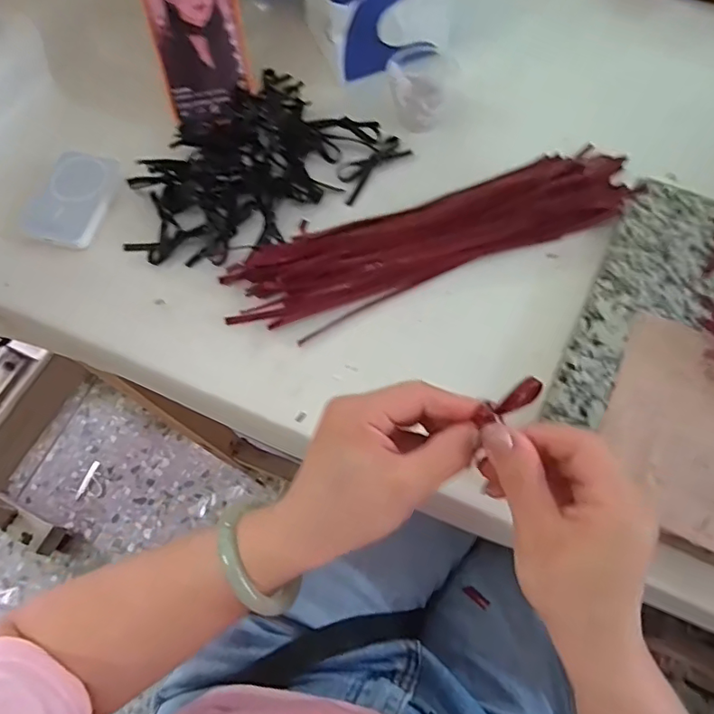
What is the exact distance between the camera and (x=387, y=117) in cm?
50.3

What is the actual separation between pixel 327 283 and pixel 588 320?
0.676ft

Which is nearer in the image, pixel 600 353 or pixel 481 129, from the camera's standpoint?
pixel 600 353

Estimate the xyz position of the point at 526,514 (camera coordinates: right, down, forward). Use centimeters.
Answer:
(8.2, 7.7, 26.1)

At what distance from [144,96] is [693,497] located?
1.888 ft

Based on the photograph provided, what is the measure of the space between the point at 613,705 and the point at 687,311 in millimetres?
279

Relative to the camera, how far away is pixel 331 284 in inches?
17.45

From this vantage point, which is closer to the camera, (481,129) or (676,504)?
(676,504)

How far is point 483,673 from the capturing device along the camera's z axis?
42.3 cm

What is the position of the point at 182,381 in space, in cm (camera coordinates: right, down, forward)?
(-14.4, 2.0, 44.3)

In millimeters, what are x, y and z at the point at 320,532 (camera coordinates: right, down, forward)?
(-19, 92, 280)

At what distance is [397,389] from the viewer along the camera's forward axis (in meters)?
0.28

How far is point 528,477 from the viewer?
0.863 ft

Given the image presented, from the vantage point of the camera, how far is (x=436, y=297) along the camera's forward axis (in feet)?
1.48

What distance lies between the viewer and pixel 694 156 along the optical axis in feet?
1.57

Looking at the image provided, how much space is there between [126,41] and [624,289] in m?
0.52

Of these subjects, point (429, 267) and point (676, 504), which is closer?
point (676, 504)

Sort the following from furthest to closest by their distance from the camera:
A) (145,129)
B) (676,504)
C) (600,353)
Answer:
(145,129) → (600,353) → (676,504)

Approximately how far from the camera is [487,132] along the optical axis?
1.735ft

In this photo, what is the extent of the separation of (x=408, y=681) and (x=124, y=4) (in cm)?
67.3

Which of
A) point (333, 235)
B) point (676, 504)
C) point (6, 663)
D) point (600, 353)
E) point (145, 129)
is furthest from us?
point (145, 129)

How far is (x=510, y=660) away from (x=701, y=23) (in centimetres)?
64.6

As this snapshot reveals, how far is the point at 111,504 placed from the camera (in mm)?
1093
